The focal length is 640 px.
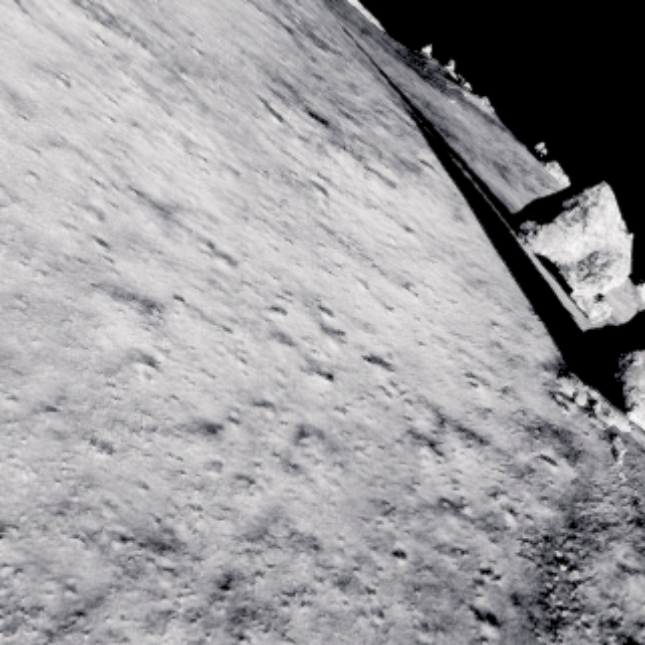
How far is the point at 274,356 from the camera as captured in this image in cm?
1567

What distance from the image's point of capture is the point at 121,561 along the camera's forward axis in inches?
393

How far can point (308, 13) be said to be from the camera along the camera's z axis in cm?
3550

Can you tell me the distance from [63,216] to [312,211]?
998cm

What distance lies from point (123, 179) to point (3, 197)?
339cm

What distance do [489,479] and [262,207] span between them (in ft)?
34.9

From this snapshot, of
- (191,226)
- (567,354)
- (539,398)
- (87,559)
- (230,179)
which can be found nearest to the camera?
(87,559)

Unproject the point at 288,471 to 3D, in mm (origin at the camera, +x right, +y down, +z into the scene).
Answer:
(-711, 3055, 14012)

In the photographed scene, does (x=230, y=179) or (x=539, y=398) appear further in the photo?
(x=539, y=398)

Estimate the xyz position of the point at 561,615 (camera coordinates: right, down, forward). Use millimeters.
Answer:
(6450, 7764, 18112)

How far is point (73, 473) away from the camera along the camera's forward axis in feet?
33.1

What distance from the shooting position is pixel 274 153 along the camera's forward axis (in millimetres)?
21410

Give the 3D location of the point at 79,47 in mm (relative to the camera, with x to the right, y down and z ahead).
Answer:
(-6140, -7008, 15706)

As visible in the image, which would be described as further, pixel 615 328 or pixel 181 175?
pixel 615 328

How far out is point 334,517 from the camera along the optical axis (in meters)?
14.3

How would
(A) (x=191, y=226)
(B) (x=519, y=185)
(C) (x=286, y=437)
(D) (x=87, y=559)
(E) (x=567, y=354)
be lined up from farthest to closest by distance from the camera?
(B) (x=519, y=185), (E) (x=567, y=354), (A) (x=191, y=226), (C) (x=286, y=437), (D) (x=87, y=559)

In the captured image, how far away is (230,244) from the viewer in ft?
54.9

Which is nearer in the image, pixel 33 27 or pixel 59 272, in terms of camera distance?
pixel 59 272

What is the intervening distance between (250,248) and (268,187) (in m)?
3.34

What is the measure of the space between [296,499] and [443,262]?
639 inches

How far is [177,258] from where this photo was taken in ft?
48.5

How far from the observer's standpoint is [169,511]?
11.2 m

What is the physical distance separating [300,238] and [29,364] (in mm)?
10617
